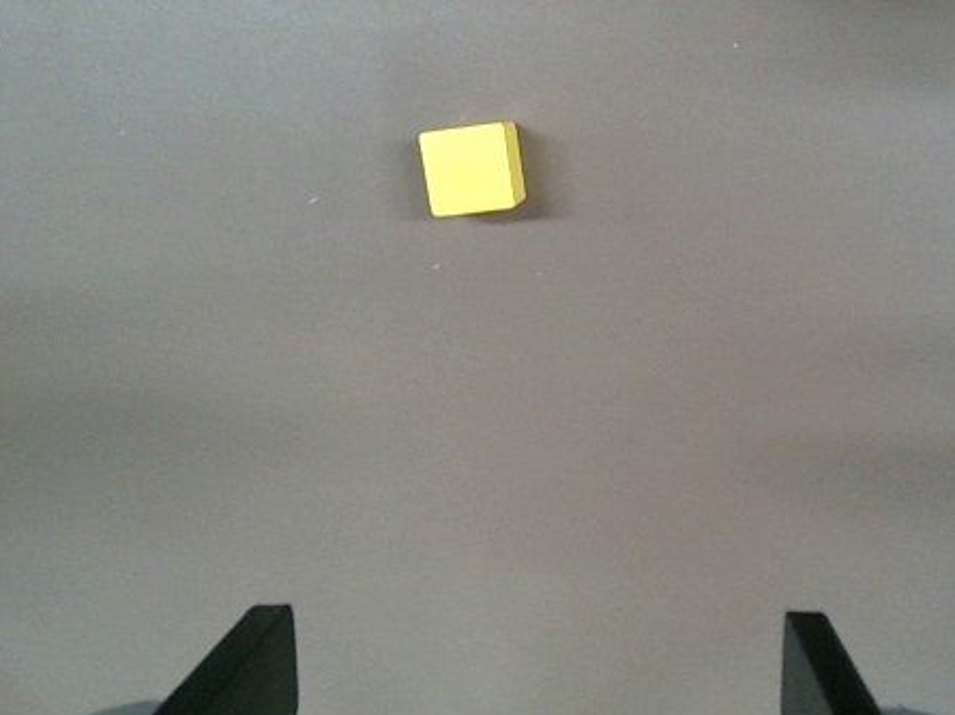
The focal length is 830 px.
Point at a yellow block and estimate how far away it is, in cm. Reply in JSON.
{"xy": [475, 174], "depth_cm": 48.2}
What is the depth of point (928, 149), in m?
0.511
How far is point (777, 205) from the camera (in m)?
0.524
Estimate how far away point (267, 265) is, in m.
0.552
